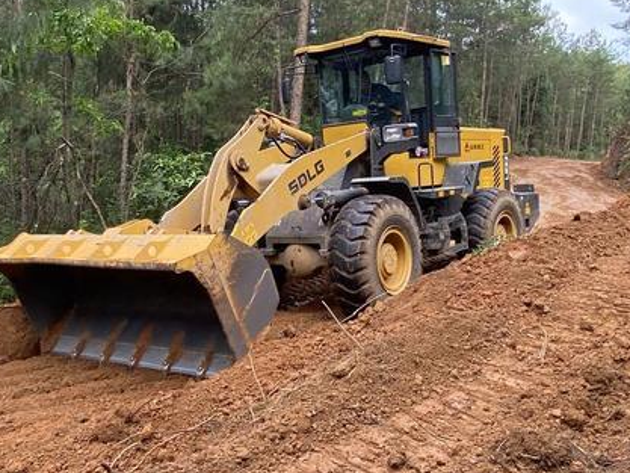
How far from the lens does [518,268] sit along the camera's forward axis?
5.59 metres

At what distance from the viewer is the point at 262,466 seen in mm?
3251

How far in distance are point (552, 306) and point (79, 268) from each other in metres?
3.46

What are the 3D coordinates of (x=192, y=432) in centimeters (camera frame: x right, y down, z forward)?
(-65, 105, 364)

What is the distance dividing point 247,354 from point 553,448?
2.08 metres

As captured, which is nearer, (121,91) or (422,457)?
(422,457)

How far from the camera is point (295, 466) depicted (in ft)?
10.6

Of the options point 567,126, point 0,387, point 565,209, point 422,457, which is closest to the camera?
point 422,457

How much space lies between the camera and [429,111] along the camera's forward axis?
7535 mm

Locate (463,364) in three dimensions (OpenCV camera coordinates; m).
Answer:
(0.92, 0.80, 4.21)

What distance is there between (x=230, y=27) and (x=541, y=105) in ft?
119

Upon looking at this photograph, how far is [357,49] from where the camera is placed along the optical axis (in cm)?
726

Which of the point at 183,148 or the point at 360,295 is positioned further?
the point at 183,148

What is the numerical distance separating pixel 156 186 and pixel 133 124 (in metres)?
3.78

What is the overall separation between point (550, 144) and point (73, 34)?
4517cm

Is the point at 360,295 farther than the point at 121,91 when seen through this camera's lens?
No

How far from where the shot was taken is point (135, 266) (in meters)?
4.37

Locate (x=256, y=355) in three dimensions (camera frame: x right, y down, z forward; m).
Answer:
(-0.39, 0.79, 4.53)

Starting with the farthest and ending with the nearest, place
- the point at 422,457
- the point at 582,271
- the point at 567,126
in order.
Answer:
the point at 567,126, the point at 582,271, the point at 422,457

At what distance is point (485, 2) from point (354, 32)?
1373 cm

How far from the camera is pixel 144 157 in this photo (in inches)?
600

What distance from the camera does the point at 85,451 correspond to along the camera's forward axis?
358cm

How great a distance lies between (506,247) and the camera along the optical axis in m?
6.21
